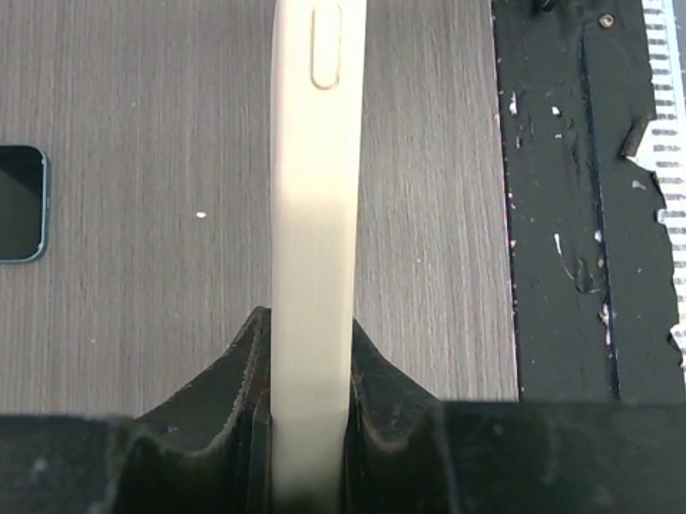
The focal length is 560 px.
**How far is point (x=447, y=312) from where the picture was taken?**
Its depth is about 34.4 centimeters.

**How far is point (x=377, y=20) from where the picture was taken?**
Its depth is about 36.7 centimeters.

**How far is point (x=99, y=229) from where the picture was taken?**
Its depth is about 32.6 centimeters.

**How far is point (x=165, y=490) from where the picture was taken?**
Its depth is about 4.0 centimeters.

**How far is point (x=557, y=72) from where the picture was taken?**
Its depth is about 37.6 centimeters.

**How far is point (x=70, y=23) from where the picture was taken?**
Its depth is about 34.3 centimeters.

